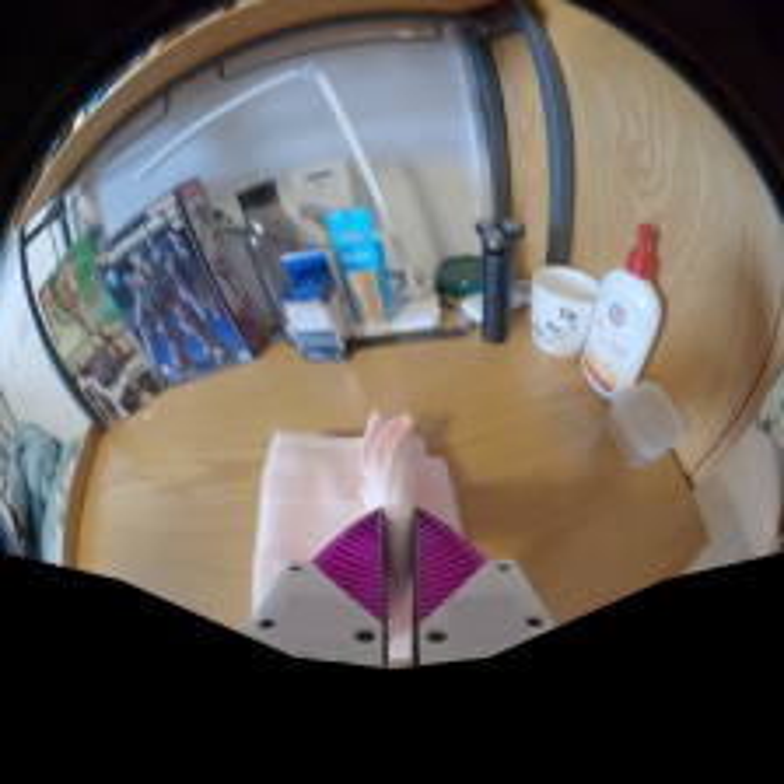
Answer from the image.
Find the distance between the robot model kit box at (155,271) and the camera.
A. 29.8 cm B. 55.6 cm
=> A.
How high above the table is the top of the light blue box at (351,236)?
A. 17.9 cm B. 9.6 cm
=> A.
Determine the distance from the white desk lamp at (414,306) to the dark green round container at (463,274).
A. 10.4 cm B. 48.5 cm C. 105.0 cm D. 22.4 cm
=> A.
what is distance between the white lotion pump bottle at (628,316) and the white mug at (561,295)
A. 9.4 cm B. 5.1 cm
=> A.
